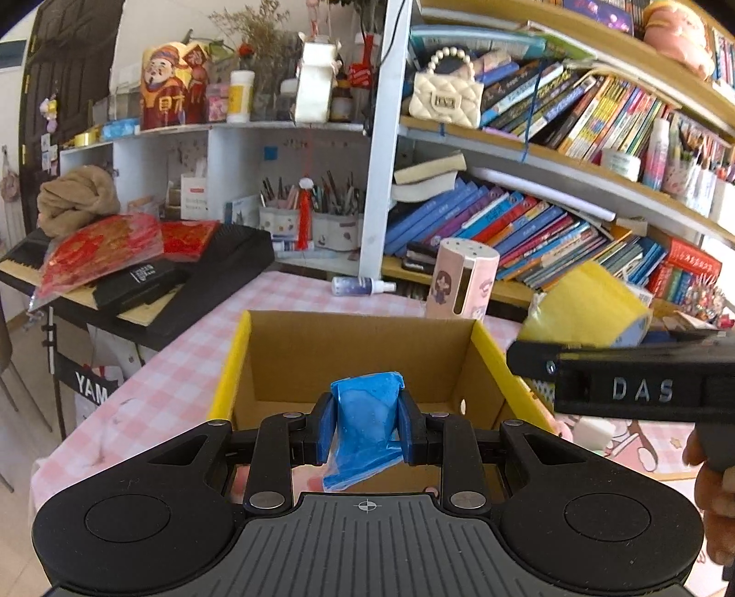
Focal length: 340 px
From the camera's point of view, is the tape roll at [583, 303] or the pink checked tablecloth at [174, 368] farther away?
pink checked tablecloth
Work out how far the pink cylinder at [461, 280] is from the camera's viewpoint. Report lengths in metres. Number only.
0.411
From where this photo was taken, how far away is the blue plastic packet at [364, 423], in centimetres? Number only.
12.4
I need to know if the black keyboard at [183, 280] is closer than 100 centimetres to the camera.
Yep
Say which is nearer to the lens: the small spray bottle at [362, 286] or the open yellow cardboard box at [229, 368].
open yellow cardboard box
